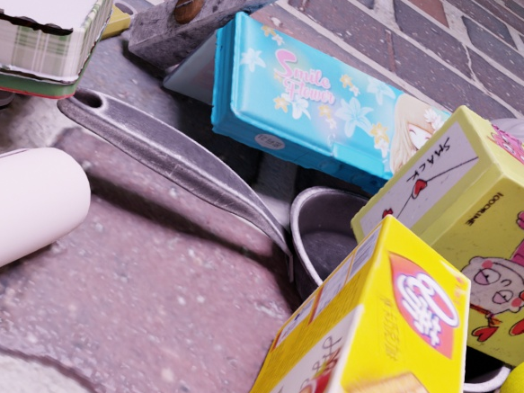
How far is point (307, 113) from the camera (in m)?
0.62
